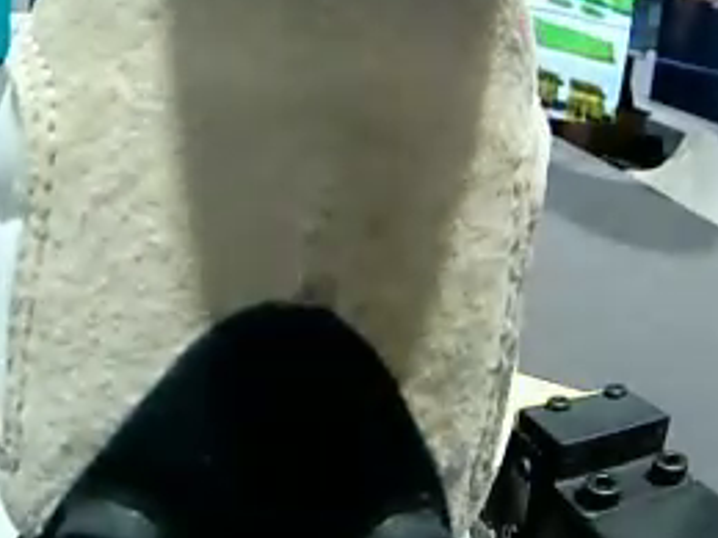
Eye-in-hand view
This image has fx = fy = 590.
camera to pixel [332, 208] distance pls 6.1 cm.
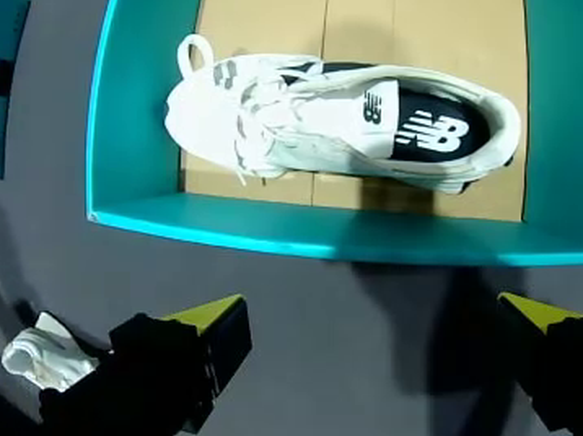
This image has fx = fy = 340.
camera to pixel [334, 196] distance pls 32.2 cm.
